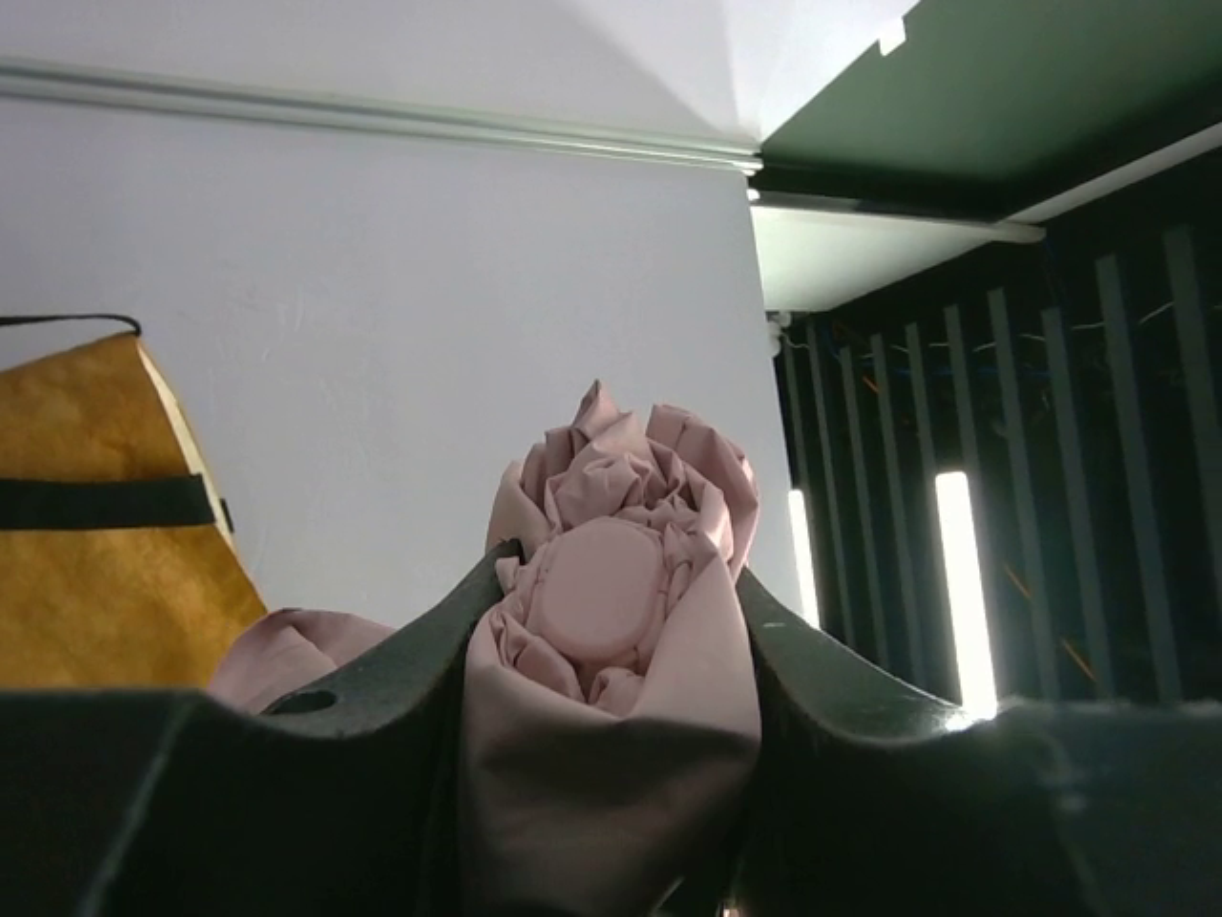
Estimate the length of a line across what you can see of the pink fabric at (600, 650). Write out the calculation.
Real size ≈ 3.4 cm
Opposite edges: (469, 648), (749, 653)
Size in pixels = √((749 - 469)² + (653 - 648)²) = 280 px
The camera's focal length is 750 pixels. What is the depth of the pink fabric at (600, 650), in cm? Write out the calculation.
Distance from the camera = focal length × real size / size in pixels = 750 × 3.4 / 280 = 9.1 cm
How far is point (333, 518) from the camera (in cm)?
78.8
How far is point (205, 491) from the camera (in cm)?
43.4
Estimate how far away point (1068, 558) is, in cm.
189.0
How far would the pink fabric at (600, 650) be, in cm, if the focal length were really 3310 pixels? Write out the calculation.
Distance from the camera = focal length × real size / size in pixels = 3310 × 3.4 / 280 = 40.2 cm
